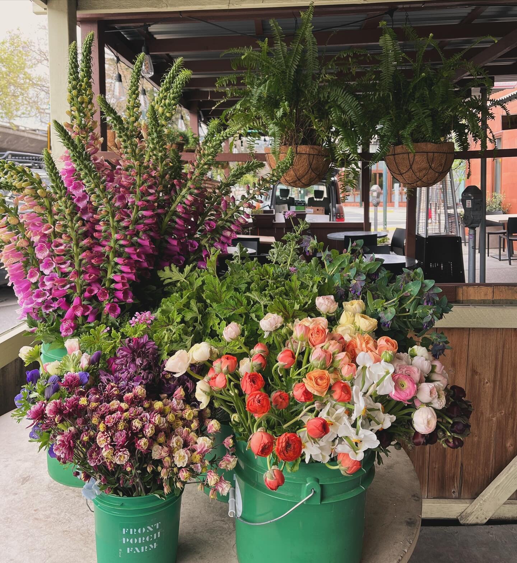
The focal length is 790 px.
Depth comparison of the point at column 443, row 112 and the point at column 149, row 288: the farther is the point at column 443, row 112.
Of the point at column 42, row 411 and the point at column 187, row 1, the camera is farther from the point at column 187, row 1.
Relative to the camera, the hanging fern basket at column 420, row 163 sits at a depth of 3.87 meters.
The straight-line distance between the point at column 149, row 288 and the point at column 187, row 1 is 1.86 meters.
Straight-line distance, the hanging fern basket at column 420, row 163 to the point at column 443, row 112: 0.26 meters.
